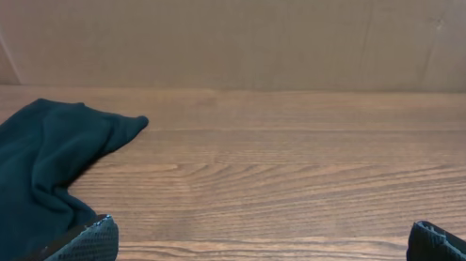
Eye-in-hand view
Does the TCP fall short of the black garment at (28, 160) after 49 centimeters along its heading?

no

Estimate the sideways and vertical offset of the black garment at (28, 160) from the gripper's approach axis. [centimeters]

27.2 centimeters left, then 11.9 centimeters down

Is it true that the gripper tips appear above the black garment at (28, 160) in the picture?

no

